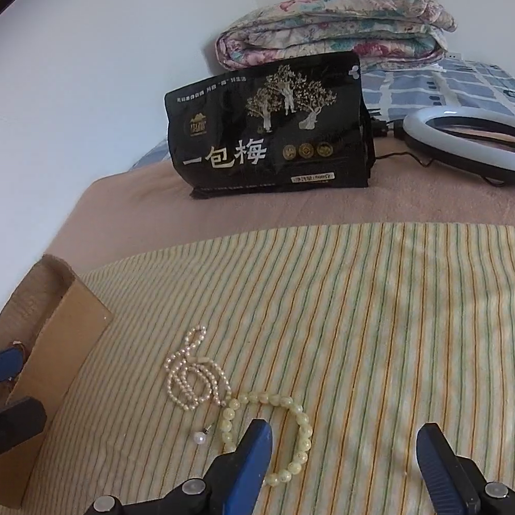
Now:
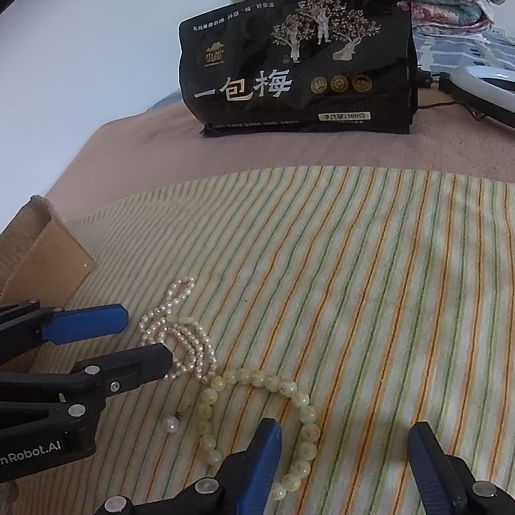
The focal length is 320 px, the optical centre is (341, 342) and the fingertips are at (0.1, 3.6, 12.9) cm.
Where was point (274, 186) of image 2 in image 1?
[260, 246]
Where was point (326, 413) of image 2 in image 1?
[315, 416]
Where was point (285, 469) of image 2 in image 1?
[289, 459]
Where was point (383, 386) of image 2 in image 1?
[354, 394]
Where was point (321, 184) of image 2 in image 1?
[298, 243]
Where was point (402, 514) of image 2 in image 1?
[377, 483]
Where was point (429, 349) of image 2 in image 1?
[386, 364]
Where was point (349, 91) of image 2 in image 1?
[314, 156]
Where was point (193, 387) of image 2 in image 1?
[214, 409]
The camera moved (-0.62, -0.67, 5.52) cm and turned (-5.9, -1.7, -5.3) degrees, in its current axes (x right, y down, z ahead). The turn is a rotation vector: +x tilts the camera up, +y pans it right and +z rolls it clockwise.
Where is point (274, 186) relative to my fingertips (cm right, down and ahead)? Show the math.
Same point in image 1: (260, 246)
Lens distortion: too large to triangulate
Estimated depth ≈ 20.7 cm
Right of the camera ≈ -4.8 cm
Down from the camera ≈ -11.3 cm
From the fingertips = (right, down, depth) - fingertips = (-4.8, -11.3, 20.7) - (0.1, 3.6, 12.9) = (-4.9, -14.9, 7.8) cm
If I closed now, would that point be between the fingertips? no
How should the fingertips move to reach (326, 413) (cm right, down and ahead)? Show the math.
Same point in image 1: (315, 416)
Lens distortion: small
With the camera's turn undone = (315, 416) rotated by (5.9, 1.7, 5.3) degrees = (320, 380)
Parallax in y = 380 - 413 = -33 px
Pixels from centre = 380 - 342 = 38 px
Depth = (focal length · move down - pixels from centre · move ahead) / parallax = (320 · (-0.67) - 38 · 5.52) / (-33) = (-214.4 - 209.76) / (-33) = -424.16 / (-33) = 12.9 cm
Right of the camera = (x - centre x) · depth / focal length = (326 - 341) · 12.9 / 320 = -0.6 cm
Down from the camera = (y - centre y) · depth / focal length = (413 - 342) · 12.9 / 320 = 2.9 cm
From the fingertips = (right, down, depth) - fingertips = (-0.6, 2.9, 12.9) - (0.1, 3.6, 12.9) = (-0.7, -0.7, 0.0) cm
If I closed now, would that point be between the fingertips? yes
